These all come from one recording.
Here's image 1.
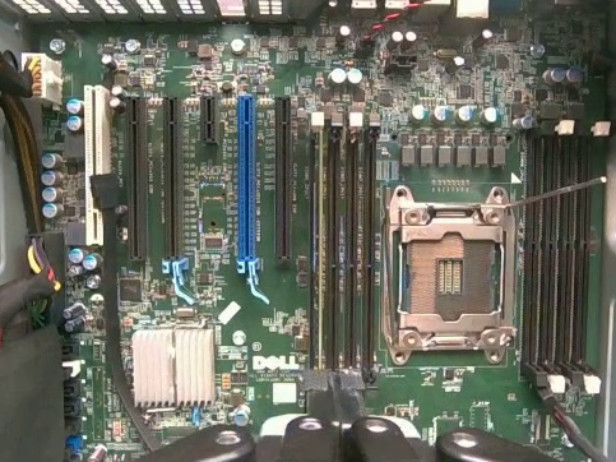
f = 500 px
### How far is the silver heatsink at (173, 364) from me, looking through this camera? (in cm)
28.3

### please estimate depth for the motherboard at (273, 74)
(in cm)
28.1

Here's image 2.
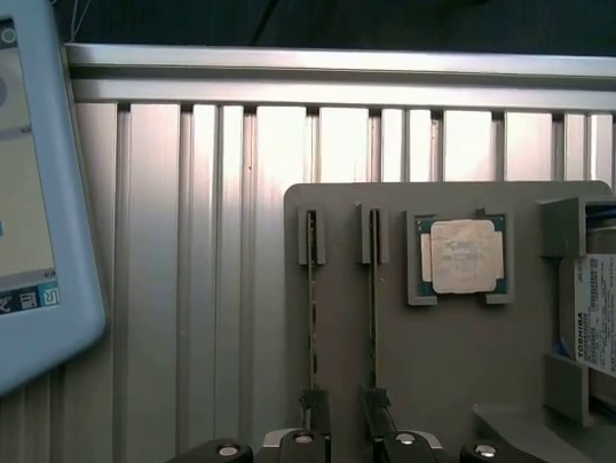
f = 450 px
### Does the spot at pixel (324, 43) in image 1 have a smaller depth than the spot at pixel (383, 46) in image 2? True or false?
True

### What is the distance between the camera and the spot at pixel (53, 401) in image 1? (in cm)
25.2

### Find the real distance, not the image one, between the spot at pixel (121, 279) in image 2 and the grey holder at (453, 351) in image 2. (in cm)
21.3

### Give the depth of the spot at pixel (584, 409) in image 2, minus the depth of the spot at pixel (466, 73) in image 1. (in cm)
-4.9

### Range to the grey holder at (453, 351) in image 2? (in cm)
27.5

